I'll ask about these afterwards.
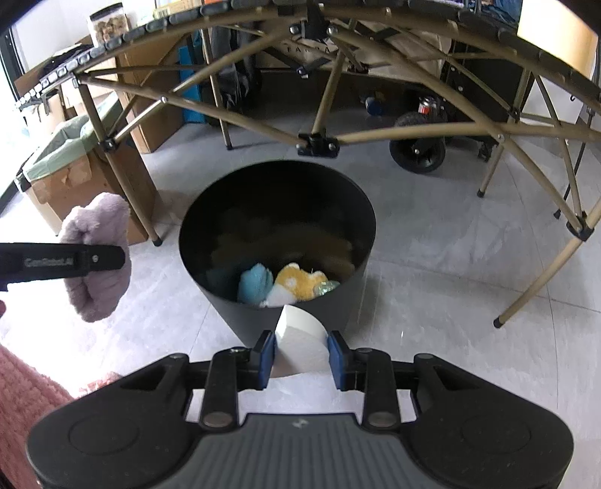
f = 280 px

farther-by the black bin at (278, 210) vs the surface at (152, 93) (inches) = 5.7
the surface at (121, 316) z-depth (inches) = 21.1
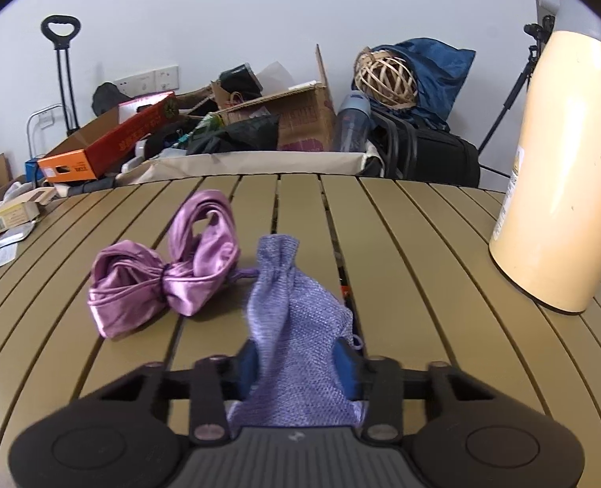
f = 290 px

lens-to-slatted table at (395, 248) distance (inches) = 10.7
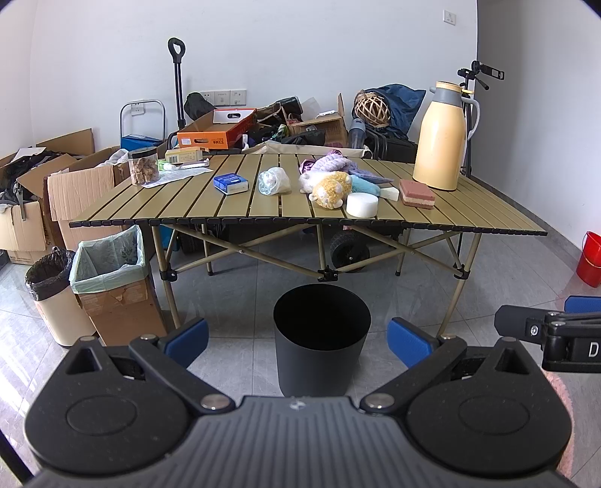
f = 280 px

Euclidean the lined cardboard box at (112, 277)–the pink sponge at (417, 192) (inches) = 29.4
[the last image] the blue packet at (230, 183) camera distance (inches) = 23.0
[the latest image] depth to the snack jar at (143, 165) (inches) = 25.3
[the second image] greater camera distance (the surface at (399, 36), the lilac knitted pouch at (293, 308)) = surface at (399, 36)
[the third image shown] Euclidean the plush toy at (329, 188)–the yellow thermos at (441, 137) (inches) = 16.2
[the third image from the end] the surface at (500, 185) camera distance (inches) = 28.8
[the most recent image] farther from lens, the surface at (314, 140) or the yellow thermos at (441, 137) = surface at (314, 140)
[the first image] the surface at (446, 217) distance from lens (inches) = 25.9
